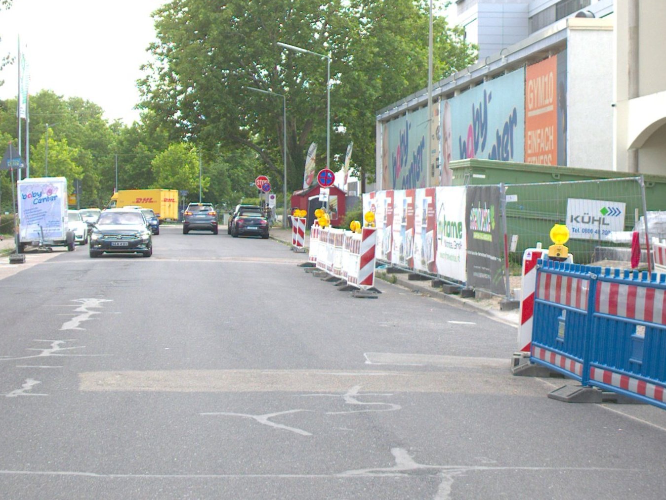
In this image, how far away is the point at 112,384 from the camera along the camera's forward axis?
13929mm

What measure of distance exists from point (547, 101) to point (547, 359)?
4360 cm

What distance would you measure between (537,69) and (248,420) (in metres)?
50.4

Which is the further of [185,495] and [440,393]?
[440,393]

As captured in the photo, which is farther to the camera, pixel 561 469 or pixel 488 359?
pixel 488 359

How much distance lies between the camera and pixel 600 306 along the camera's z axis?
14.3 meters

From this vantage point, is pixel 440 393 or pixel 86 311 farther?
pixel 86 311

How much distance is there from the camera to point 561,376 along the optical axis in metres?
15.7

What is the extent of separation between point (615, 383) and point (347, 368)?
2.78 metres

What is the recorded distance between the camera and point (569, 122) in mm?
55716

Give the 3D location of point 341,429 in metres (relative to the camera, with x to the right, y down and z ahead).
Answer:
(0.05, 1.19, 11.32)

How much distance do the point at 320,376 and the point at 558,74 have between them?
4403cm

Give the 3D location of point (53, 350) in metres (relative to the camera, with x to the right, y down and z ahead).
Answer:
(-2.79, 0.99, 16.87)

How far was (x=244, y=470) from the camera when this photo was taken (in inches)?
382

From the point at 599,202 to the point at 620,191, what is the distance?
0.61m

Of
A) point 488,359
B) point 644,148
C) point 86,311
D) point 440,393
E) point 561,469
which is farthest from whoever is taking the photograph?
point 644,148

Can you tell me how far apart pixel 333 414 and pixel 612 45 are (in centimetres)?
4179

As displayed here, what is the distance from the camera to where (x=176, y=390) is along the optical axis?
13.6m

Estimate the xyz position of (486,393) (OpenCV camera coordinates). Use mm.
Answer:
(1254, 1164, 13858)

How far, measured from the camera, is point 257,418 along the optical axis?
1191 cm

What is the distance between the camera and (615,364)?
545 inches

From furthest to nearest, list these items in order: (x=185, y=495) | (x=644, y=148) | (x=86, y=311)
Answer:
(x=644, y=148)
(x=86, y=311)
(x=185, y=495)

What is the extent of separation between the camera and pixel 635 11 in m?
46.7
